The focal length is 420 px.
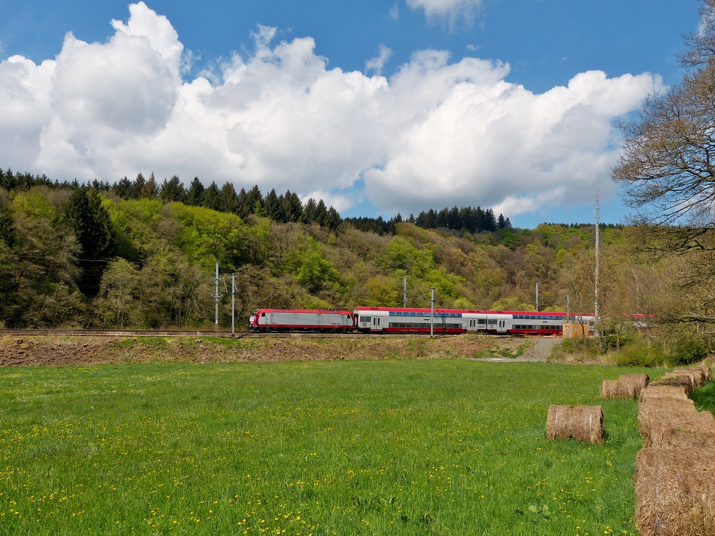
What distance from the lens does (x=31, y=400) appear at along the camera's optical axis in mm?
15386

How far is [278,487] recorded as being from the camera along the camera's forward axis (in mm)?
6798

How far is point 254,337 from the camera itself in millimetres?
42956

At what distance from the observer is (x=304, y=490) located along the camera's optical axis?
6.65 metres

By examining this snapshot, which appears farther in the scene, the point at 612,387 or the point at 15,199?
the point at 15,199

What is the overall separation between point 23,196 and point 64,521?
203 ft

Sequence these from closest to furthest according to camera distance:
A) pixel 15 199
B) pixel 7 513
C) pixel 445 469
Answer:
pixel 7 513 < pixel 445 469 < pixel 15 199

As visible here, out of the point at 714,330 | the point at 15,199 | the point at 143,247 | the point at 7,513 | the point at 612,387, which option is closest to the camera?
the point at 7,513

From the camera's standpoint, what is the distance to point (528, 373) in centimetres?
2580

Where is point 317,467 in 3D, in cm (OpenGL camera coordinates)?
(-73, -368, -774)

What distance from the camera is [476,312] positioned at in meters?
60.1

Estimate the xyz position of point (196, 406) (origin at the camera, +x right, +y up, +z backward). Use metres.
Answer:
(-5.44, -4.69, -14.17)

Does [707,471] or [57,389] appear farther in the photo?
[57,389]

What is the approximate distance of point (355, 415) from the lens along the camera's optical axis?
41.2 ft

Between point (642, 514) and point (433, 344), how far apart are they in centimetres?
4522

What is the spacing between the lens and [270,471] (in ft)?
25.0

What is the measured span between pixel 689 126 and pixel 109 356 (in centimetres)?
3869

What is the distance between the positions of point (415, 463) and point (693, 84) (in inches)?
453

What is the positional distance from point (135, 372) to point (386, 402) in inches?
730

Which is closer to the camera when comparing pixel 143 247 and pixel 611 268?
pixel 611 268

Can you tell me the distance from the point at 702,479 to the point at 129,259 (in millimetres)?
68143

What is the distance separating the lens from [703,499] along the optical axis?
4.74 meters

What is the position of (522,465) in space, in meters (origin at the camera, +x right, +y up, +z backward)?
(2.97, -3.57, -7.58)
